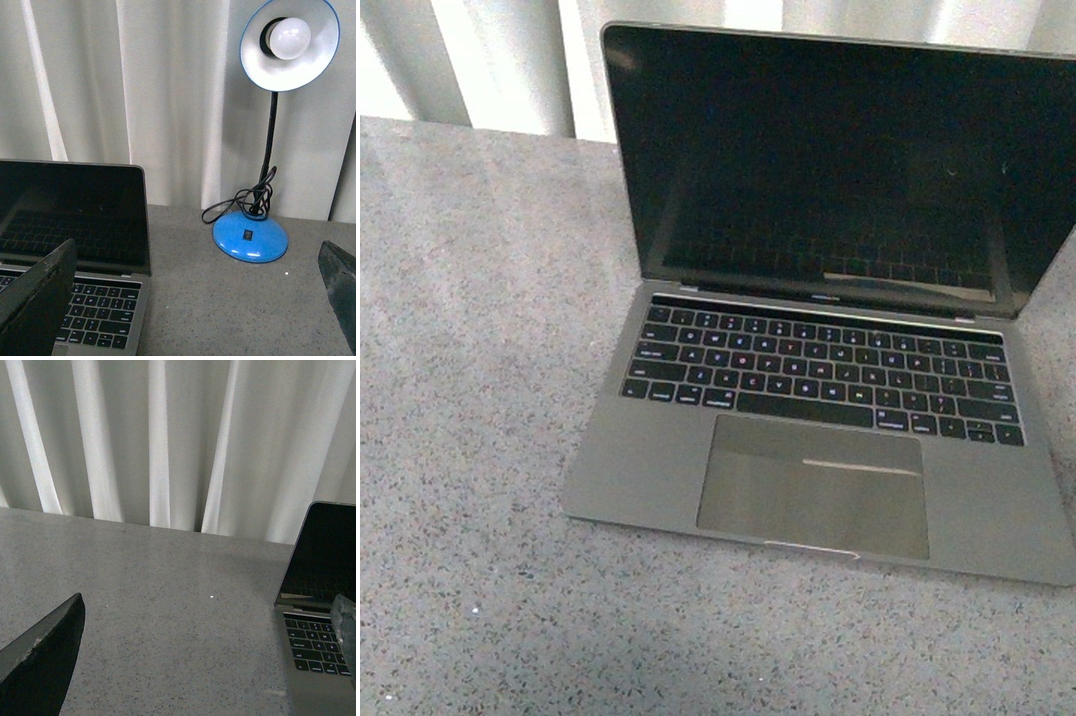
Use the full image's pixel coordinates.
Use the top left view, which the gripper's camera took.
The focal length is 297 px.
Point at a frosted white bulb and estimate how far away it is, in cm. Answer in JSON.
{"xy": [288, 38], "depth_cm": 36.0}
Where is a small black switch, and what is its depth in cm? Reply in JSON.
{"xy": [249, 234], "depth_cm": 52.7}
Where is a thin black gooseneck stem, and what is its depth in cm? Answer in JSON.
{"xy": [270, 133], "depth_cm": 49.9}
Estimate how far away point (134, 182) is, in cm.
36.0
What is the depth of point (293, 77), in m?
0.388
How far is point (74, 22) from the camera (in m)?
0.510
